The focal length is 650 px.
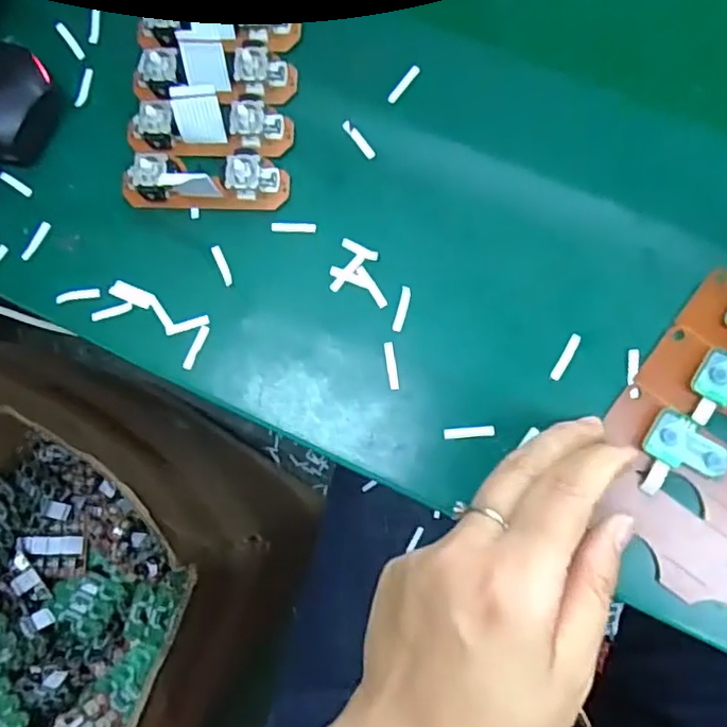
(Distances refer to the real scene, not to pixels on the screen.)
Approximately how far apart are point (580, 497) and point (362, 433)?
0.100 metres

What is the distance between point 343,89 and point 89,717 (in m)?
0.876

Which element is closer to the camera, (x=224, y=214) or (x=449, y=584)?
(x=449, y=584)

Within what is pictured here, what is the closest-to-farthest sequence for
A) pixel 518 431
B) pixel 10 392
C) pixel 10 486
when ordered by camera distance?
pixel 518 431, pixel 10 392, pixel 10 486

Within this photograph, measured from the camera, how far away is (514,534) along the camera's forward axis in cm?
21.9

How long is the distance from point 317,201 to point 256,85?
60mm

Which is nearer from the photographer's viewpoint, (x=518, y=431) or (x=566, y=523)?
(x=566, y=523)

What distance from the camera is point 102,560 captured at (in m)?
0.835

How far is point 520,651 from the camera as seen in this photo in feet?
0.660

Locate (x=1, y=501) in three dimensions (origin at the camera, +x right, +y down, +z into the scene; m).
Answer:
(-0.467, 0.178, 0.842)

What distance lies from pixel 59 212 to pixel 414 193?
16.7 cm

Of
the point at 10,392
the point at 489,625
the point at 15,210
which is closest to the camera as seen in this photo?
the point at 489,625

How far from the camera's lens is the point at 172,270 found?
0.301m

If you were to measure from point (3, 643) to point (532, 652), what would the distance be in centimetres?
83.3

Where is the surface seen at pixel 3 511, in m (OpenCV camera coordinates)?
(-0.464, 0.190, 0.841)

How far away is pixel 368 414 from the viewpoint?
28.5 cm

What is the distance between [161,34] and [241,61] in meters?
0.045

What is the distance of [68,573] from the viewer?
83.7 centimetres

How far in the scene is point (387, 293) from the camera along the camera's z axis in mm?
289

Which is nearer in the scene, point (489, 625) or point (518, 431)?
point (489, 625)

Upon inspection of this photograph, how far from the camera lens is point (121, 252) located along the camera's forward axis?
304mm

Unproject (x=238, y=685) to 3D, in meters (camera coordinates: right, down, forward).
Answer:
(-0.124, 0.319, 0.649)

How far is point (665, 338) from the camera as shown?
0.273 m
